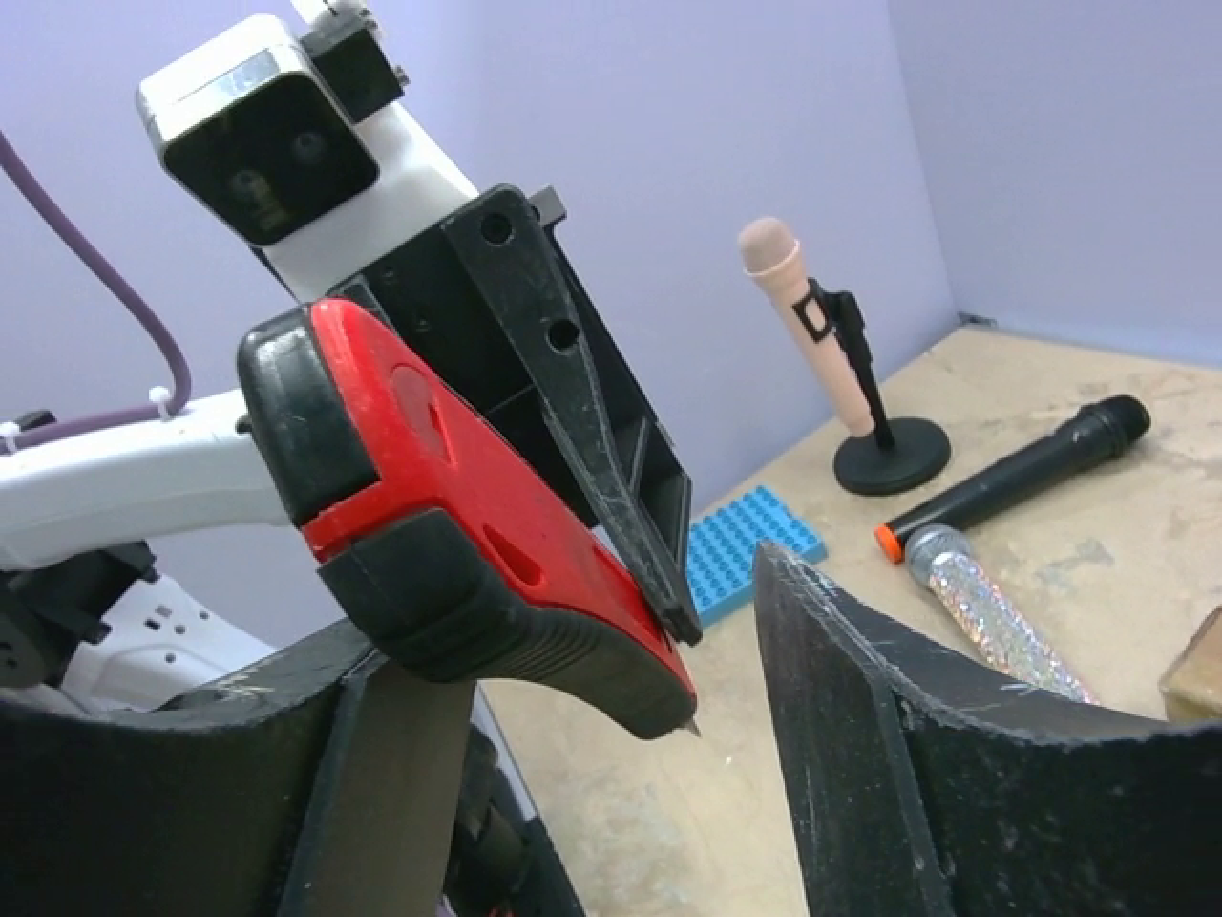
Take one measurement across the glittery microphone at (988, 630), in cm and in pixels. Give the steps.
Physical size ≈ 3.8 cm
Opposite edges: (973, 643), (1016, 608)
Size in the image = sqrt((1016 - 973)^2 + (643 - 608)^2) = 55 px
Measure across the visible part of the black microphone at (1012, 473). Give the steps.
Physical size ≈ 24.3 cm
Opposite edges: (877, 539), (1147, 409)
Size in the image = sqrt((1147 - 877)^2 + (539 - 409)^2) = 300 px
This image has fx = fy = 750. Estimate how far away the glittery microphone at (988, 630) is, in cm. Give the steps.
Depth = focal length * physical size / size in the image = 750 * 3.8 / 55 = 51.8 cm
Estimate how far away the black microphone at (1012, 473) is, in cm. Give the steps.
Depth = focal length * physical size / size in the image = 750 * 24.3 / 300 = 60.8 cm
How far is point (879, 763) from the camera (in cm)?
7.6
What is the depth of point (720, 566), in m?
0.715
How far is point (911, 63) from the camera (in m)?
0.807
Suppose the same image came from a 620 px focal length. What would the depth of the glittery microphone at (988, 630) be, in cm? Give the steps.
Depth = focal length * physical size / size in the image = 620 * 3.8 / 55 = 42.8 cm
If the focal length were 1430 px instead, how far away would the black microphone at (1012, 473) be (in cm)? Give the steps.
Depth = focal length * physical size / size in the image = 1430 * 24.3 / 300 = 115.8 cm
